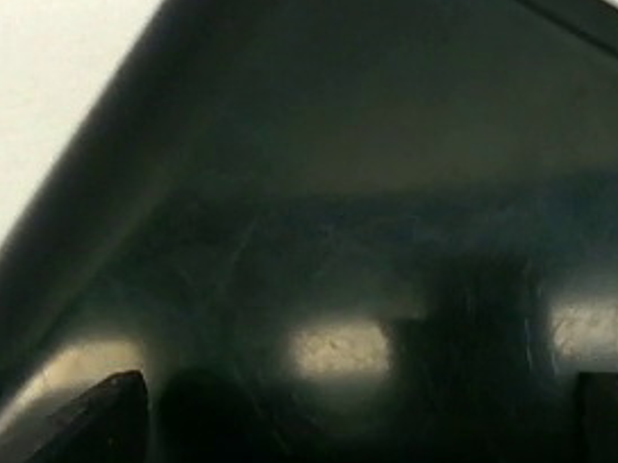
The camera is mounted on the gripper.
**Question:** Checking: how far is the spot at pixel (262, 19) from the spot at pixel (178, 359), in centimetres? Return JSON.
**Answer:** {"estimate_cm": 6.6}

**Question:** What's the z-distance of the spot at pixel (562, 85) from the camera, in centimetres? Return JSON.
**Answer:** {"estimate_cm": 15.9}

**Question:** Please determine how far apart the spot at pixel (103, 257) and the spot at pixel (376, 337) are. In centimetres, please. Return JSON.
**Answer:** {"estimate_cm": 5.4}

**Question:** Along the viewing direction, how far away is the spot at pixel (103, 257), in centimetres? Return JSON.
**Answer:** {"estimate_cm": 17.1}

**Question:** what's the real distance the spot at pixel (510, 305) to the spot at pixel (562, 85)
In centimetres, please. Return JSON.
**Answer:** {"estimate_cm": 4.1}

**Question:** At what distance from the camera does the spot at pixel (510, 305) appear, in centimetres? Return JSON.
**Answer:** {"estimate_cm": 15.4}

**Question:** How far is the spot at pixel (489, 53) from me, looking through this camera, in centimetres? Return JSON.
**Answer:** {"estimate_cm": 16.2}

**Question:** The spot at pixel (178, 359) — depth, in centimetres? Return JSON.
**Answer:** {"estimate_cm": 16.3}

